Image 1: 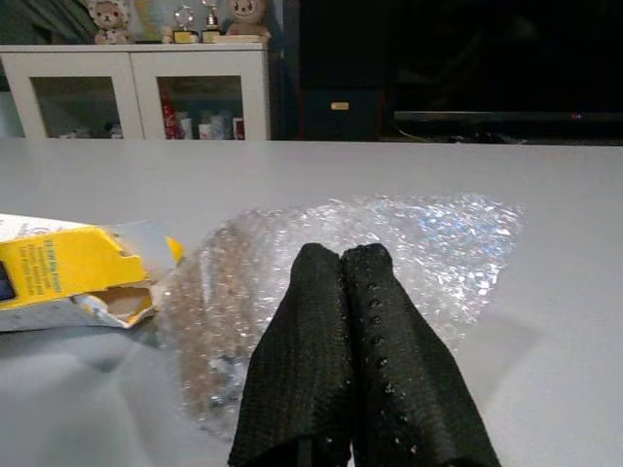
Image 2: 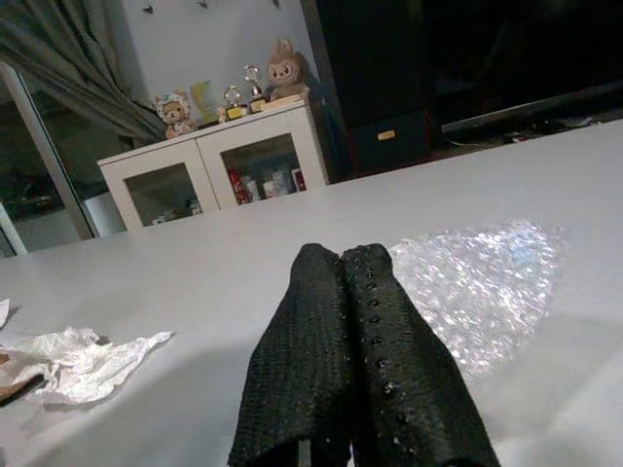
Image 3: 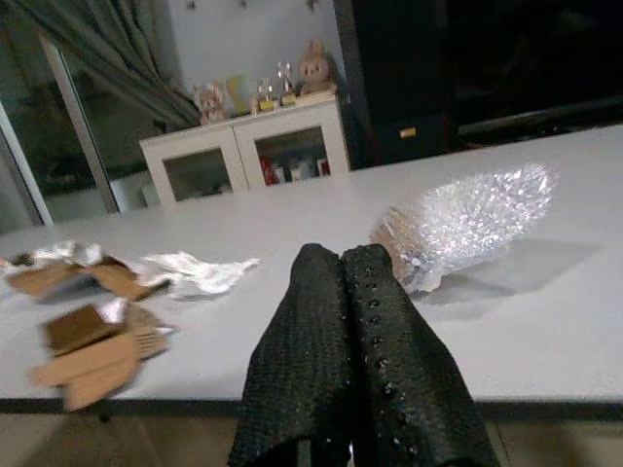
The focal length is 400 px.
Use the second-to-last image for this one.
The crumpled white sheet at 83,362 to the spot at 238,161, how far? 96 centimeters
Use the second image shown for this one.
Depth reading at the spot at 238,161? Approximately 125 centimeters.
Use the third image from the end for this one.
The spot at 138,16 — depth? About 127 centimeters.
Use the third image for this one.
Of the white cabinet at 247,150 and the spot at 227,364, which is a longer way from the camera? The white cabinet at 247,150 sits farther back.
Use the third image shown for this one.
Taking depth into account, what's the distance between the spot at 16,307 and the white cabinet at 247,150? Roughly 92 centimeters in a straight line.
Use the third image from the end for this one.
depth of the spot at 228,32 The spot at 228,32 sits about 129 centimeters away.
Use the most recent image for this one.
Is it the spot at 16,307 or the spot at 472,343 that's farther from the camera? It would be the spot at 16,307.
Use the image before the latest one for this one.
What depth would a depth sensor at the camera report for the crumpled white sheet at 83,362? It's about 34 centimeters away.
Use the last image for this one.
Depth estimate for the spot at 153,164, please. About 142 centimeters.
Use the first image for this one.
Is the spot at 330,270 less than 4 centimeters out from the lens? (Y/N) N
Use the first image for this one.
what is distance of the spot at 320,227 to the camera Around 17 centimeters.
